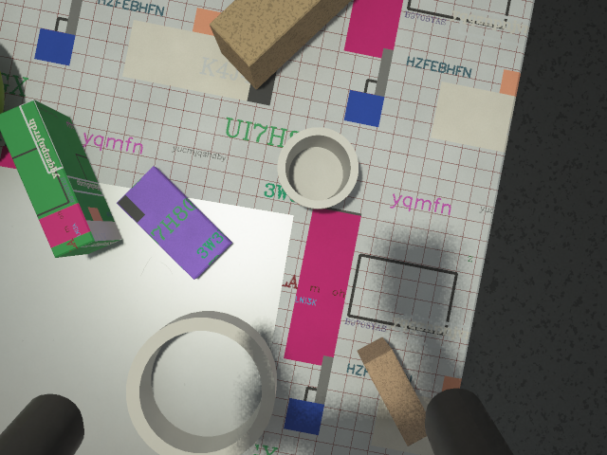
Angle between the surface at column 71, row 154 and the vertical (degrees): 0
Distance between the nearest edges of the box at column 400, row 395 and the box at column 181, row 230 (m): 0.11
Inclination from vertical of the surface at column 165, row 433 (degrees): 0
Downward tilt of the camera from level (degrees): 89
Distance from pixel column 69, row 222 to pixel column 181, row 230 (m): 0.07
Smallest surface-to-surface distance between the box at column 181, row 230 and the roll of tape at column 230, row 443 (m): 0.02
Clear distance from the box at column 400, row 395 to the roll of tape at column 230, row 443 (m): 0.06
